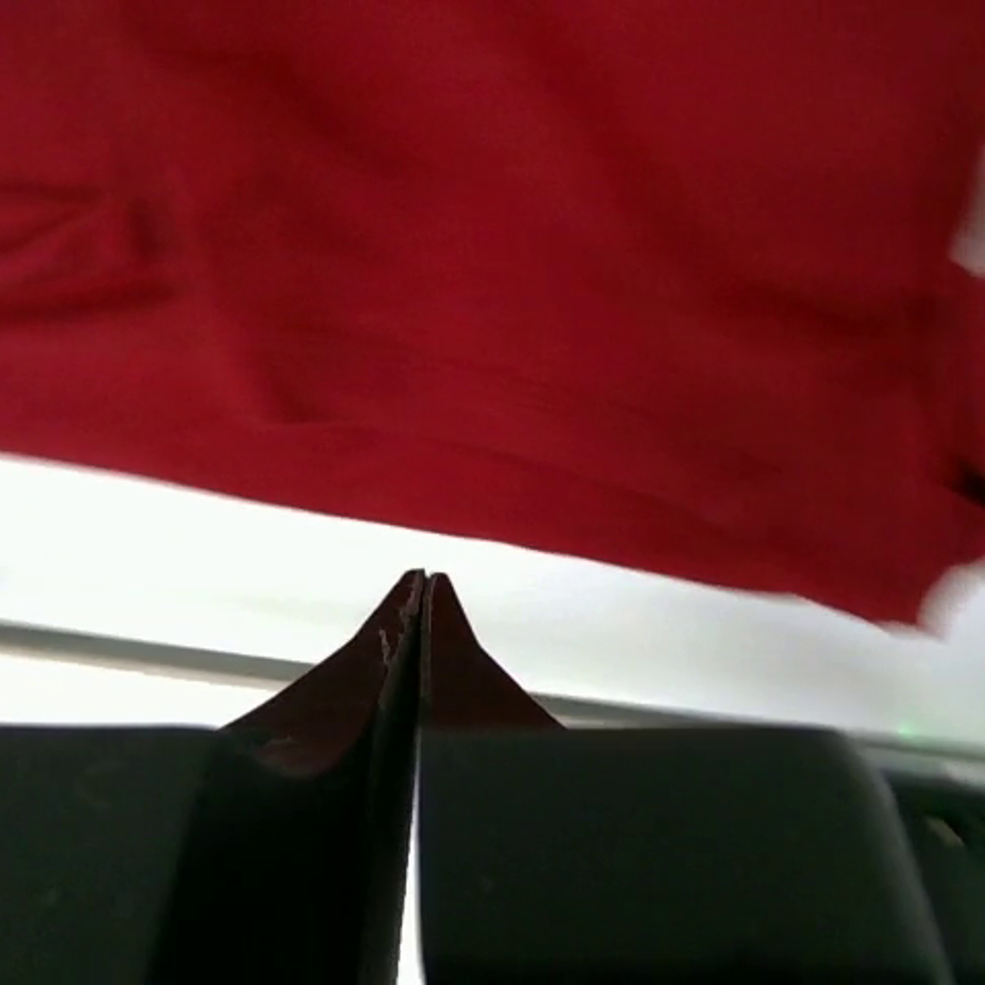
For the fingertips to be even with the red cloth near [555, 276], the arm must advance 9.5 cm.
The off-center distance of the red cloth from the gripper centerline is 3.0 cm right.
